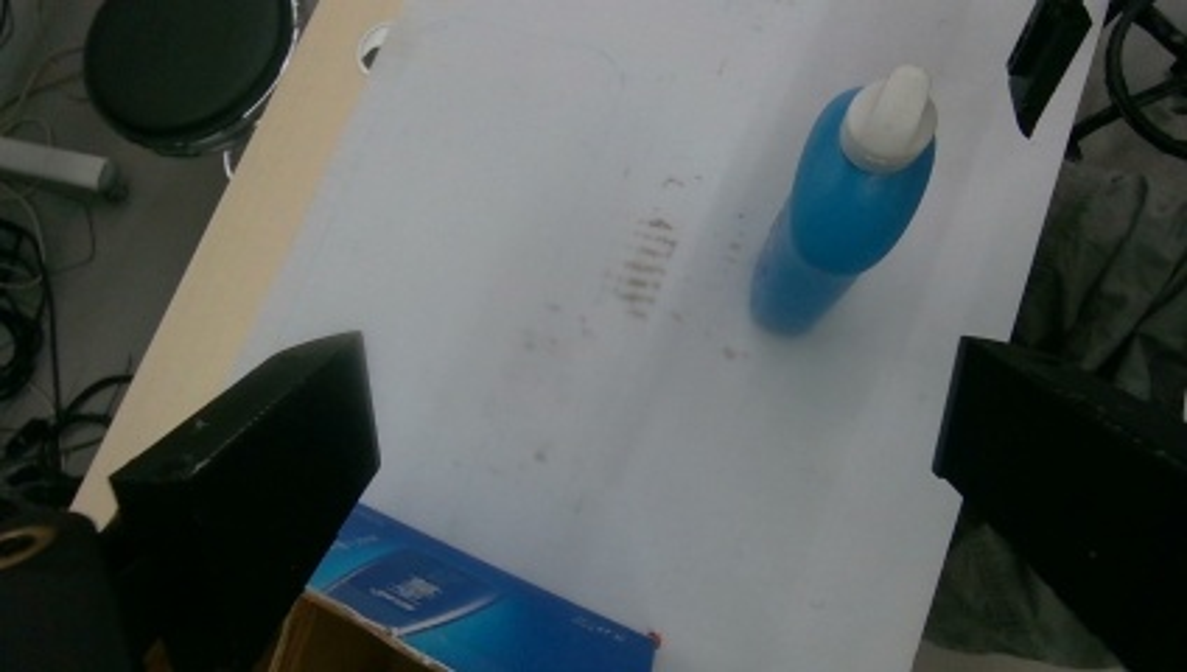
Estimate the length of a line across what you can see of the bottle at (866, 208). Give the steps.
True size ≈ 4.8 cm
Edge pixels: (796, 180), (905, 224)
Apparent size = √((905 - 796)² + (224 - 180)²) = 118 px
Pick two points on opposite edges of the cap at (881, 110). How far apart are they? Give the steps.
True size ≈ 3.2 cm
Edge pixels: (861, 90), (920, 149)
Apparent size = √((920 - 861)² + (149 - 90)²) = 83 px
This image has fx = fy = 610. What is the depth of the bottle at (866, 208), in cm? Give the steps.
Depth = focal length · true size / apparent size = 610 · 4.8 / 118 = 24.8 cm
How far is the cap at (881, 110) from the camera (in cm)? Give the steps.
Depth = focal length · true size / apparent size = 610 · 3.2 / 83 = 23.5 cm
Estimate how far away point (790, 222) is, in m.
0.272
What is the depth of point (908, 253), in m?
0.405
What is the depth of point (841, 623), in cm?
36.9
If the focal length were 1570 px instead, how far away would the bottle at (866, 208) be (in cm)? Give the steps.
Depth = focal length · true size / apparent size = 1570 · 4.8 / 118 = 63.9 cm
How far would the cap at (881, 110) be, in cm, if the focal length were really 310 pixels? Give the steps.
Depth = focal length · true size / apparent size = 310 · 3.2 / 83 = 12.0 cm
